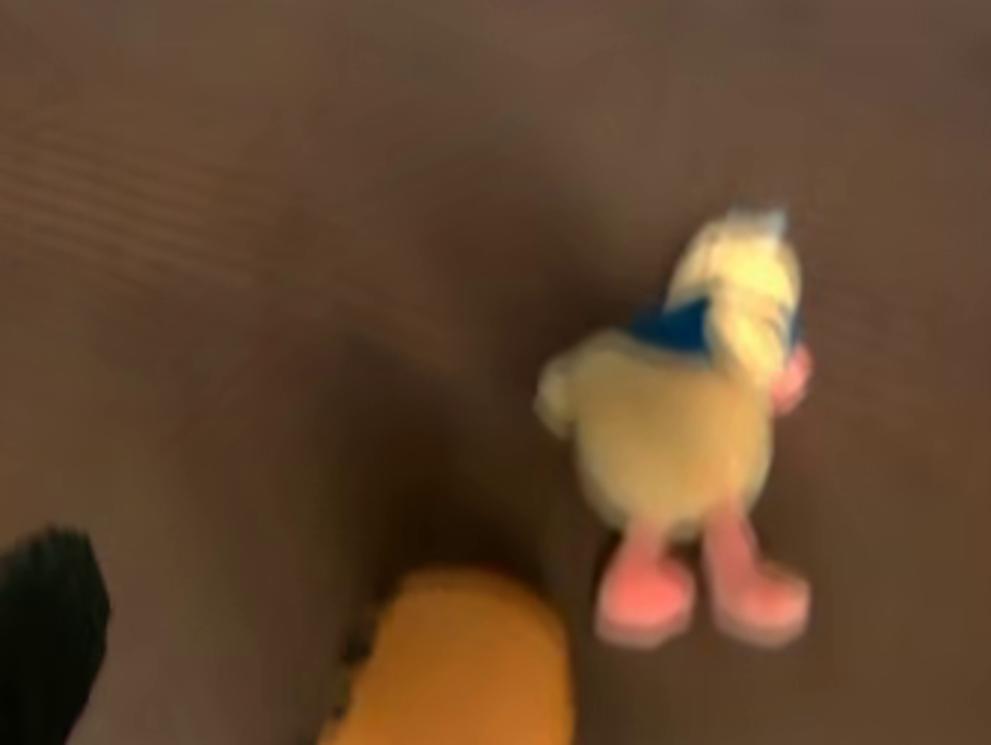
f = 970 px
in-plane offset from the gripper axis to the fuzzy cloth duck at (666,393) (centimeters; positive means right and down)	(4, 10)
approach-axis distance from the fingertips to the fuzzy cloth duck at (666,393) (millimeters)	181
